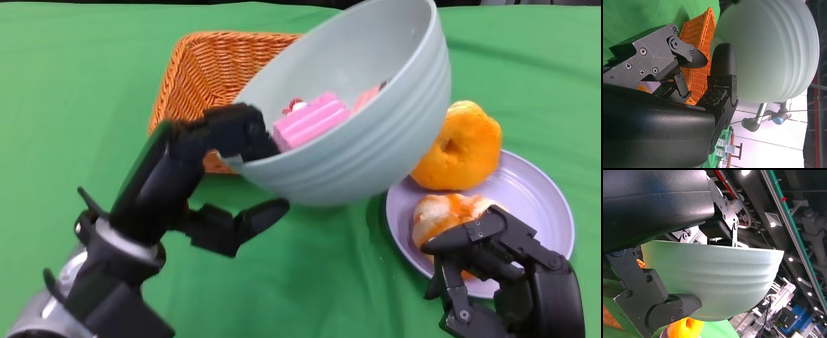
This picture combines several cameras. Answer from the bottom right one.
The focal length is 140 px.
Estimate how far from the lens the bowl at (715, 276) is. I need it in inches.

Estimated at 5.8 inches.

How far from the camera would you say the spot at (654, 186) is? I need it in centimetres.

Roughly 7.7 centimetres.

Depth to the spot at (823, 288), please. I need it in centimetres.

Its depth is about 499.8 centimetres.

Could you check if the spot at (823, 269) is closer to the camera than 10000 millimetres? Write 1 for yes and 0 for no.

1

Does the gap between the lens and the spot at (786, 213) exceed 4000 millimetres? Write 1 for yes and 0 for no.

0

